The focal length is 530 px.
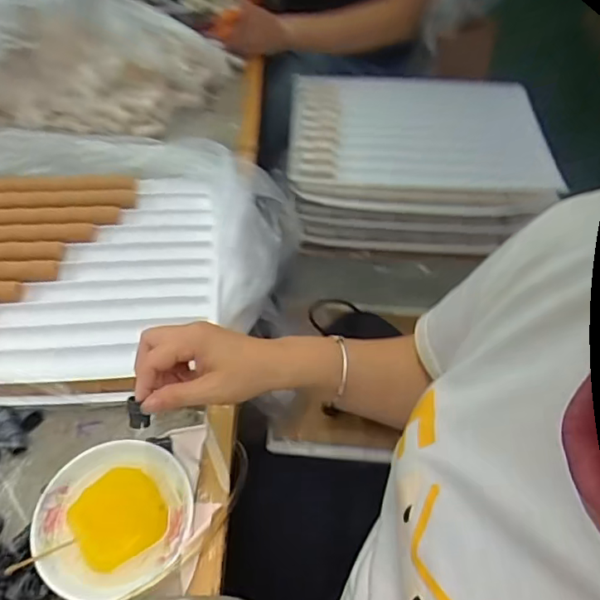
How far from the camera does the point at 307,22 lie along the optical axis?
3.254ft

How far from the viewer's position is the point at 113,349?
0.554m

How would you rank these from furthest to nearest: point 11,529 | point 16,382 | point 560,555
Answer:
point 16,382, point 11,529, point 560,555

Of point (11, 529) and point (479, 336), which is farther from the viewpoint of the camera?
point (11, 529)

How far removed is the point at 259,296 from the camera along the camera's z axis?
0.614 meters

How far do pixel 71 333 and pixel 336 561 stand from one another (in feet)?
1.348

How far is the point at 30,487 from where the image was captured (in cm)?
49.6

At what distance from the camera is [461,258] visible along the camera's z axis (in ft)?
3.207

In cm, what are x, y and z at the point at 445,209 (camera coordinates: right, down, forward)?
(24.3, -15.2, 87.9)

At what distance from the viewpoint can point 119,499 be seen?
0.469 metres

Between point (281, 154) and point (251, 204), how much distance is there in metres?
0.422

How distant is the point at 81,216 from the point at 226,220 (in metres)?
0.184

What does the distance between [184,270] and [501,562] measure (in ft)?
1.545

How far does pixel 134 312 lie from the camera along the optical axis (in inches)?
22.90

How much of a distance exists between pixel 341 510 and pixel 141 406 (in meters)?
0.348

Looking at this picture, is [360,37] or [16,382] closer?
[16,382]

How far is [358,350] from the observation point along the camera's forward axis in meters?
0.467

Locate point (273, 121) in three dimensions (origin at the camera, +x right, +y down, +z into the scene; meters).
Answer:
(-0.053, -0.361, 1.063)

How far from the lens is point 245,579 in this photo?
2.073 feet

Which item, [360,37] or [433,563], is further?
[360,37]

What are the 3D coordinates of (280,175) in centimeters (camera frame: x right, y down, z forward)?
(-4.0, -25.4, 107.0)

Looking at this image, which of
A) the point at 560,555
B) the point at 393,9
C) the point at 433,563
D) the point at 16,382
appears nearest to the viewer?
the point at 560,555

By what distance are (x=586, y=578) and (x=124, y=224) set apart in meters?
0.609
